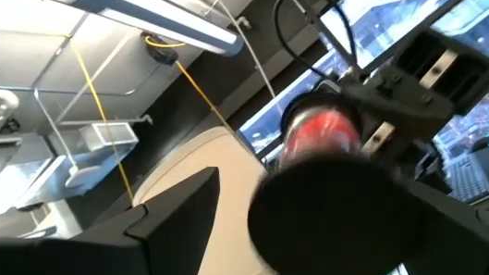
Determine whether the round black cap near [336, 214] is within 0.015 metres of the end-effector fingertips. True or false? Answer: False
